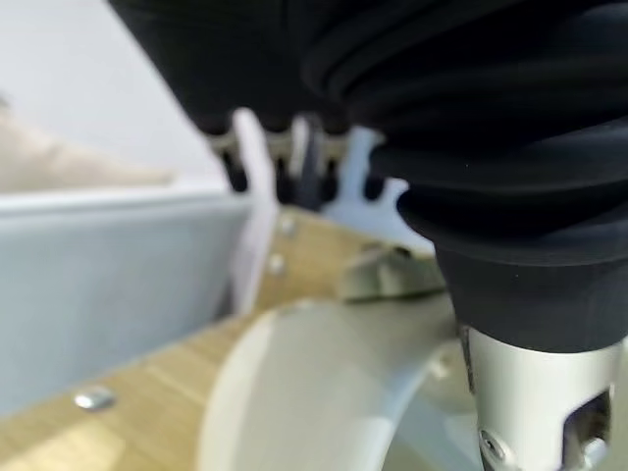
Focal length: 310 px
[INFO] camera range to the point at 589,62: 47 mm
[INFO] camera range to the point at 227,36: 71 mm
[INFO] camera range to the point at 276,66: 79 mm
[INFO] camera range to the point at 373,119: 72 mm
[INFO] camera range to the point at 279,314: 195 mm
